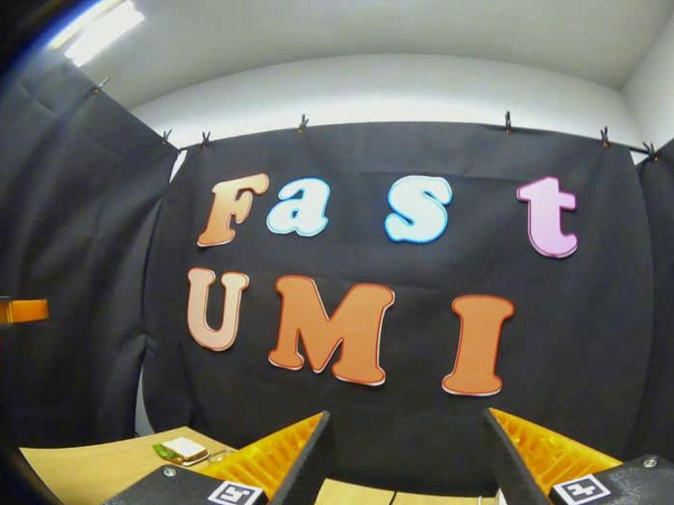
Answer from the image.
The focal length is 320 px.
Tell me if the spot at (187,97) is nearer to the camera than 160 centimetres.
nope
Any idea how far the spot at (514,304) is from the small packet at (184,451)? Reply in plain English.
109.7 centimetres or so.
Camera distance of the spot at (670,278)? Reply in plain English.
It's roughly 50.5 centimetres from the lens.
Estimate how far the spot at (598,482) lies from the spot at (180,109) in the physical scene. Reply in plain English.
Close to 363.7 centimetres.
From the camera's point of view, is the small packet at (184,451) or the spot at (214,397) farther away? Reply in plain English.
I'd go with the spot at (214,397).
